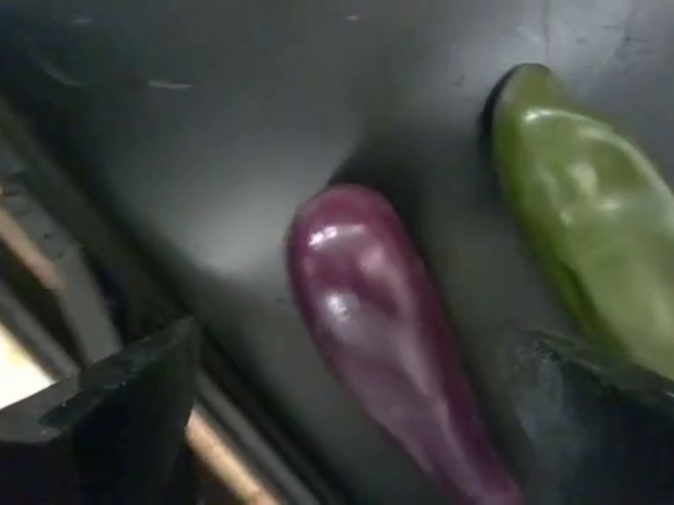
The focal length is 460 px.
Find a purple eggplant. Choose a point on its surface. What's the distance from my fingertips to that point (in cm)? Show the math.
Where the fingertips would meet: pixel (352, 336), depth ≈ 11.0 cm
Purple eggplant: pixel (377, 337), depth ≈ 13.6 cm
Ahead = object depth − fingertip depth = 13.6 − 11.0 = 2.6 cm
Right of the fingertips ≈ 1.0 cm
Down from the fingertips ≈ 0.5 cm
Total distance = √(ahead² + right² + down²) = √(2.6² + 1.0² + 0.5²) = 2.8 cm
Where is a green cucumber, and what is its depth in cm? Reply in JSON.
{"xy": [600, 240], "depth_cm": 11.6}
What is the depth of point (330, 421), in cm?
20.0
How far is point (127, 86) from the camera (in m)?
0.158
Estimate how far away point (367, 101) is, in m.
0.146
